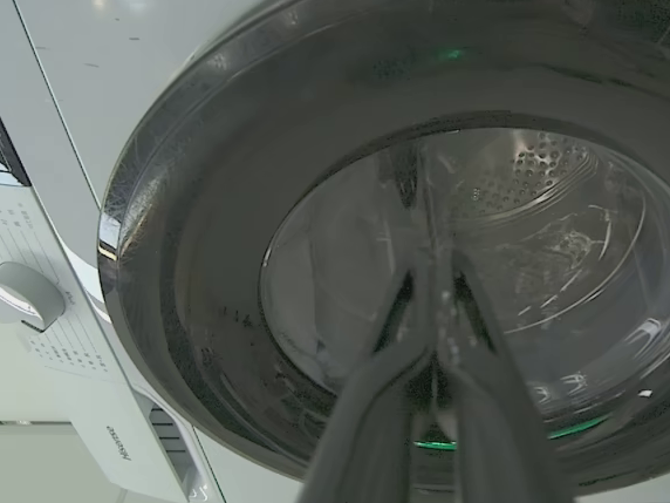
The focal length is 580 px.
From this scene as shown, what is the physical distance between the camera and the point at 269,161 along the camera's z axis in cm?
30.3

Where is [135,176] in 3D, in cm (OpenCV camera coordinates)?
(-10.1, -3.9, 31.2)

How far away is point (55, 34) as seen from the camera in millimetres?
319

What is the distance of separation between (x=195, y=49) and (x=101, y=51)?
0.165 feet

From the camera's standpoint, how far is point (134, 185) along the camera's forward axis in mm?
316

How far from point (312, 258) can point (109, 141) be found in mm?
145

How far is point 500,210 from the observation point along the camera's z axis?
1.310 feet

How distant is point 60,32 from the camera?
31.7cm

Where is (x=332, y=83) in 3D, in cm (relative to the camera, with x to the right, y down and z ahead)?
(-0.1, -7.6, 26.1)

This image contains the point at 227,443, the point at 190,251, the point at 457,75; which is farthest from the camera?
the point at 227,443

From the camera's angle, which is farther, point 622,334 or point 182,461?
point 182,461

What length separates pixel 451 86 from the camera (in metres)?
0.258

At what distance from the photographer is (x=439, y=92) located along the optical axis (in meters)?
0.261

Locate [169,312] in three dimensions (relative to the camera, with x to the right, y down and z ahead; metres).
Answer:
(-0.102, 0.037, 0.380)

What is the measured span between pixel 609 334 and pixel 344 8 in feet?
1.149

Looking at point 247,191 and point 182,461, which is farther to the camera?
point 182,461

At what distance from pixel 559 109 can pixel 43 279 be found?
398mm

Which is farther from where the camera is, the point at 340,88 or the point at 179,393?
the point at 179,393

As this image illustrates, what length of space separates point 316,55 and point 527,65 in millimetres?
93

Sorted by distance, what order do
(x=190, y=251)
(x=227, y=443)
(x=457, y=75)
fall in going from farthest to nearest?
(x=227, y=443) → (x=190, y=251) → (x=457, y=75)

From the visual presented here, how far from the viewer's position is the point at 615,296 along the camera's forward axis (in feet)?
1.409

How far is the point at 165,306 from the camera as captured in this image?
377 millimetres

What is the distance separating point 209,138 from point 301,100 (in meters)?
0.052
